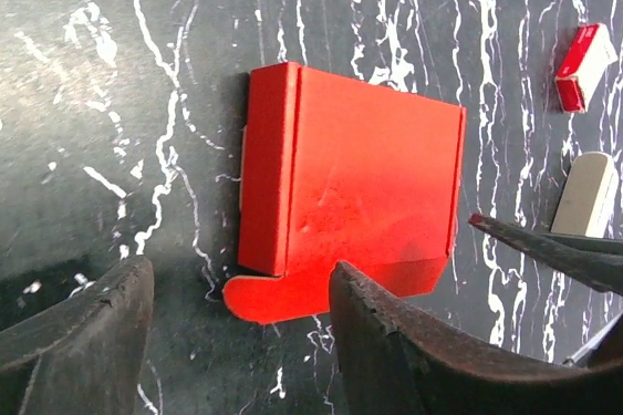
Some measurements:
Query: The box located at (351,143) stays put; to reach it, must the small red-and-white packet move farther from the camera or closer to it?
Result: closer
Query: Which way in the image, up or down, should the robot move the small red-and-white packet to put it at the box located at (351,143)?
Result: down
Query: Moving the box located at (351,143) horizontally to reach the small red-and-white packet: right or left?
Result: right
